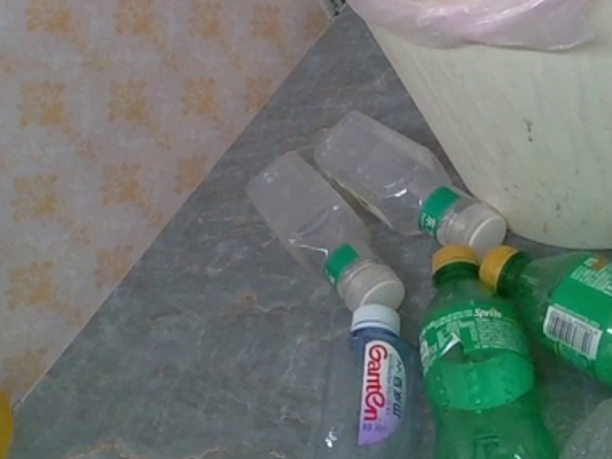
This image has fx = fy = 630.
Quick one, camera's view: which side of the green bottle @ (493,443) is closer to the gripper, right or left?
(A) right
(B) left
B
If arms enter from the left and right edges of the photo and the nearer arm always does the grasp, should the right arm take the green bottle @ (493,443)?
(A) yes
(B) no
A
